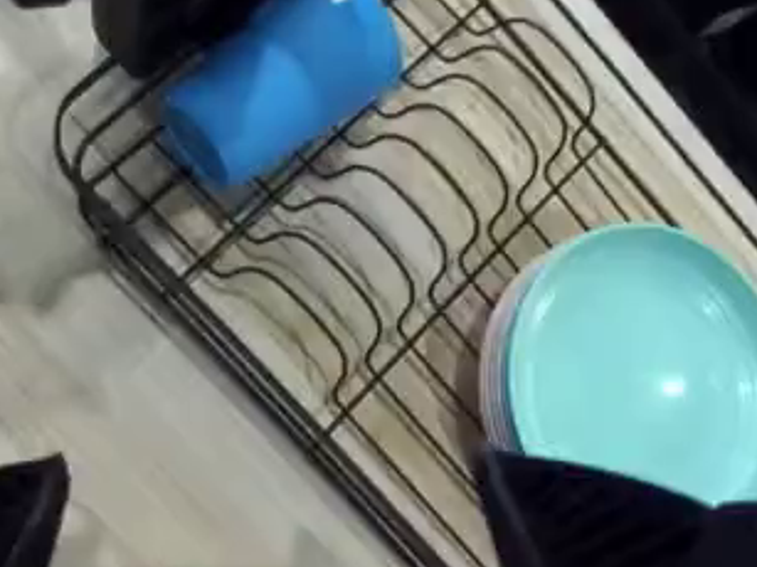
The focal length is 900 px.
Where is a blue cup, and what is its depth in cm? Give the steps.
Position in the image: (306, 65)
Edge pixels: (236, 32), (329, 127)
Apparent span = sqrt((329 - 236)^2 + (127 - 32)^2) = 133 px
True span ≈ 6.2 cm
Distance = focal length * true span / apparent span = 900 * 6.2 / 133 = 42.0 cm
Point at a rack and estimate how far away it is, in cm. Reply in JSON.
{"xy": [329, 272], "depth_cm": 49.3}
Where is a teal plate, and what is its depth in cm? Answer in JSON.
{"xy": [647, 353], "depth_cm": 49.0}
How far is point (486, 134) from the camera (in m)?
0.528
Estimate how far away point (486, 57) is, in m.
0.534
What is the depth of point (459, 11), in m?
0.533
